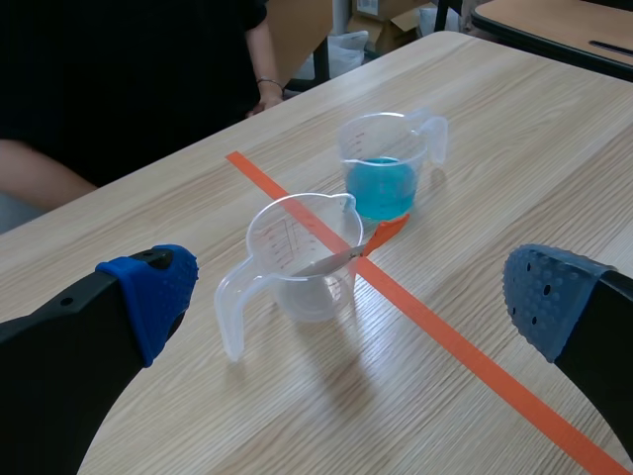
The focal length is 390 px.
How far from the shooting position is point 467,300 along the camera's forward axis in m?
0.358

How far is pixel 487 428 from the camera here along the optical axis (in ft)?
0.932

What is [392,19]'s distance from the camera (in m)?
2.415

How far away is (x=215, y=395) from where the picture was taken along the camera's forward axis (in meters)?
0.317

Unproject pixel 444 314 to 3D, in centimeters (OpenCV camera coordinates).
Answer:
(11.3, 6.2, 35.0)

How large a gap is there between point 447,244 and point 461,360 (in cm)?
12.8

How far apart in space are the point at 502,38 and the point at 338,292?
845mm

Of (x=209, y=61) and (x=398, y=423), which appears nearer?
(x=398, y=423)

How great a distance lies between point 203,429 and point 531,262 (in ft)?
0.935

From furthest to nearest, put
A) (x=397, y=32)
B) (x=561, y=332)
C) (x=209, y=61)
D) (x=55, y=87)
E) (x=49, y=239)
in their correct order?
1. (x=397, y=32)
2. (x=209, y=61)
3. (x=55, y=87)
4. (x=49, y=239)
5. (x=561, y=332)

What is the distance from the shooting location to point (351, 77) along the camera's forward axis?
2.177 feet

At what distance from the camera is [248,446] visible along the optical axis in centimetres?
28.9

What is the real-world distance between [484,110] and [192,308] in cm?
48.6

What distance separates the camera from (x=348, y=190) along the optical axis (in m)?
0.422

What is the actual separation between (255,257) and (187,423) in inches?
5.54

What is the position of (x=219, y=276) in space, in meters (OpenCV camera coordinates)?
(-0.103, 0.032, 0.400)

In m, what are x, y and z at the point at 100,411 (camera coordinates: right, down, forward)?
(-0.045, 0.034, 0.080)

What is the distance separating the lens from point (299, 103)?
24.39 inches

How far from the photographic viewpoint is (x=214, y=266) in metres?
0.409

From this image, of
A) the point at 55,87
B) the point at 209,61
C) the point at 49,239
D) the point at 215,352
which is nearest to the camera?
the point at 215,352

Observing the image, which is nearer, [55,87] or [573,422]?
[573,422]

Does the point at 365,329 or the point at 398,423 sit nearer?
the point at 398,423

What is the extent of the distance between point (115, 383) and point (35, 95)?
0.656 m
